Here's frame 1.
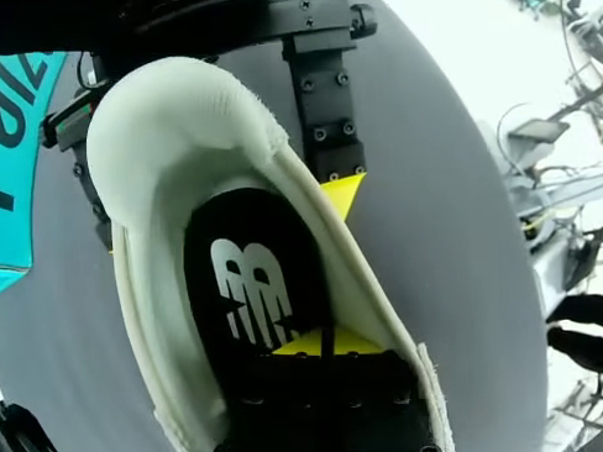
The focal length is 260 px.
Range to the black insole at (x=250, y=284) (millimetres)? 116 mm.
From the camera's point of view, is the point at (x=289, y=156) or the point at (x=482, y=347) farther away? The point at (x=482, y=347).
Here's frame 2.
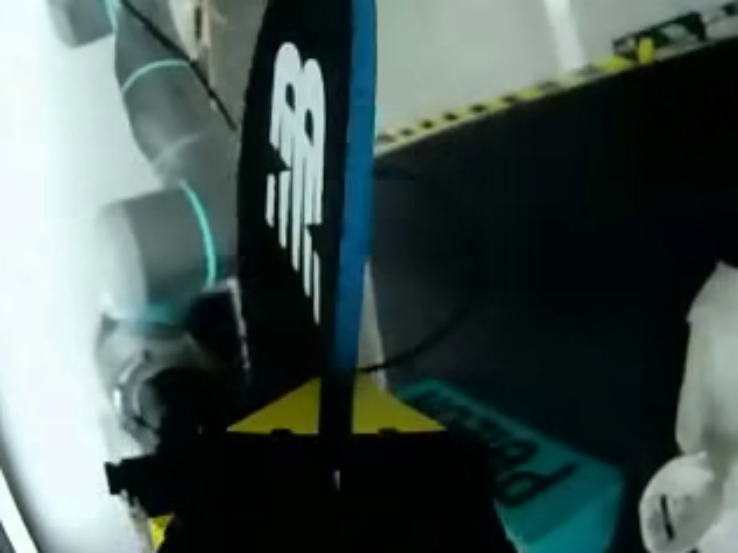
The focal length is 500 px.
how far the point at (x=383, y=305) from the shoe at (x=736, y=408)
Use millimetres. 724 mm.
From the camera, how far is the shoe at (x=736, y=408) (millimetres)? 269 mm.
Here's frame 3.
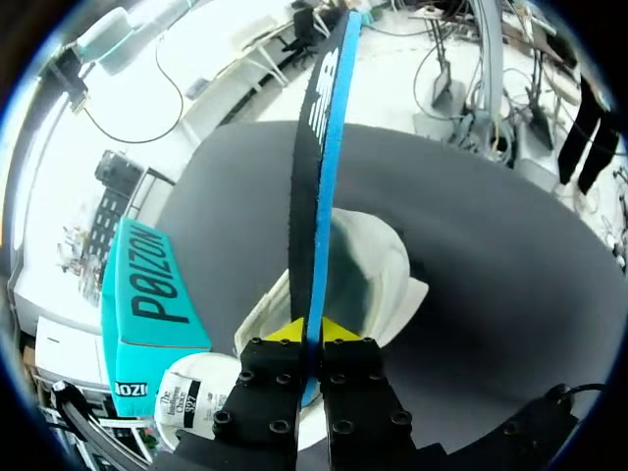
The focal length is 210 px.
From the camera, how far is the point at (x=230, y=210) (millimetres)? 356 mm.
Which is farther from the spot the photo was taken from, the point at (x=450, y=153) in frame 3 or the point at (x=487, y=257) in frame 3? The point at (x=450, y=153) in frame 3.
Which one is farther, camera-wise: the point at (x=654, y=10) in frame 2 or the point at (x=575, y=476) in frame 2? The point at (x=654, y=10) in frame 2.
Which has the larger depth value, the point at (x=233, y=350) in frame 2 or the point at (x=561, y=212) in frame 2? The point at (x=233, y=350) in frame 2.
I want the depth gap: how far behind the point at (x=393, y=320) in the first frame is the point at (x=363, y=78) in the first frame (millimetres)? 87 mm.
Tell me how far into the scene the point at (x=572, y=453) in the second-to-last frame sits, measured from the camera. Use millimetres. 537 mm.
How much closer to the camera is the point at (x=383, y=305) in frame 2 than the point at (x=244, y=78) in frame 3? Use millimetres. 1320 mm.
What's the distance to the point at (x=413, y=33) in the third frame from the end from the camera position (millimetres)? 189 mm.
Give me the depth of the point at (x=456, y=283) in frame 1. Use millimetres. 149 mm.
